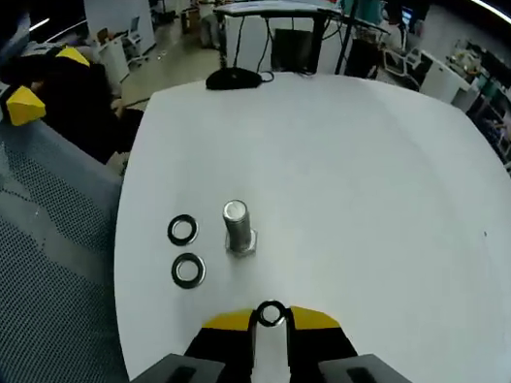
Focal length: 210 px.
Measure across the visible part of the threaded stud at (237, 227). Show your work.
Actual size ~ 2.1 cm
Opposite edges: (226, 229), (251, 226)
Apparent size = sqrt((251 - 226)**2 + (229 - 226)**2) = 25 px
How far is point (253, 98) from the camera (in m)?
0.341
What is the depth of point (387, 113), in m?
0.355
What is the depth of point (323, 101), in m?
0.349
